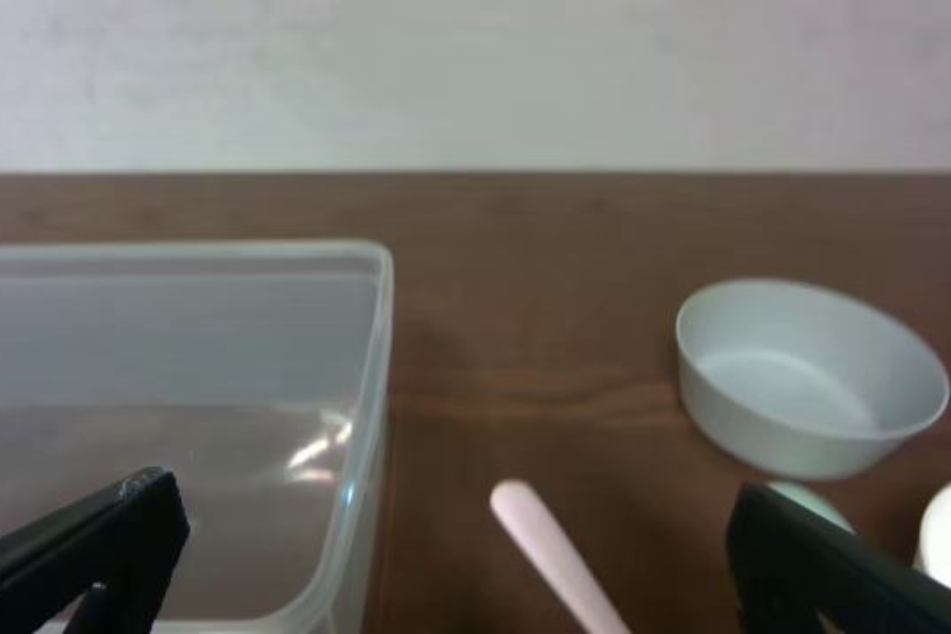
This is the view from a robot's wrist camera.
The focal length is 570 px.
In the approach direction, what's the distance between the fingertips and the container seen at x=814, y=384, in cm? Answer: 20.8 centimetres ahead.
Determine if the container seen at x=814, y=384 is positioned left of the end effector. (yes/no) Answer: No
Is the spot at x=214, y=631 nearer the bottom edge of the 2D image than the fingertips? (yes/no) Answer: Yes.
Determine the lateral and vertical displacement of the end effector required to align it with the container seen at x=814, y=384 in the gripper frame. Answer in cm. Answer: You'd move 20.9 centimetres to the right and 10.0 centimetres down.
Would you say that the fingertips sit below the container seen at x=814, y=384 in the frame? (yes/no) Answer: Yes.
